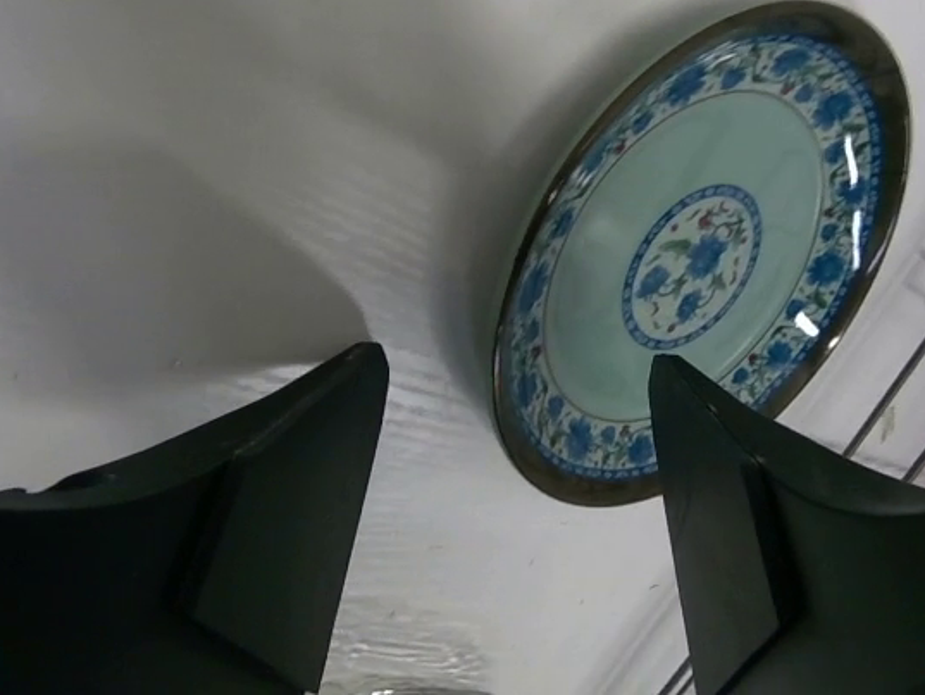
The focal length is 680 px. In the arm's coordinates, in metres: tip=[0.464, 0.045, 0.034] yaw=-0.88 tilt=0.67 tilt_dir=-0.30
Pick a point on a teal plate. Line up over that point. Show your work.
Teal plate: pixel (715, 225)
Spot straight below the gripper: (496, 346)
Offset right in the picture ≈ 0.078 m
Offset up in the picture ≈ 0.007 m
Picture right, in the arm's axes = (cos(yaw), sin(yaw)) = (cos(-0.88), sin(-0.88)) = (0.637, -0.771)
Picture up, in the arm's axes = (-sin(yaw), cos(yaw)) = (0.771, 0.637)
Move = offset right * picture right + offset up * picture up = 0.078 * (0.637, -0.771) + 0.007 * (0.771, 0.637) = (0.055, -0.056) m
Target = tip + move = (0.464, 0.045) + (0.055, -0.056) = (0.519, -0.011) m
Length of the move = sqrt(0.055^2 + (-0.056)^2) = 0.078 m
Already lined up (within 0.02 m)? 0.078 >= 0.02, so no
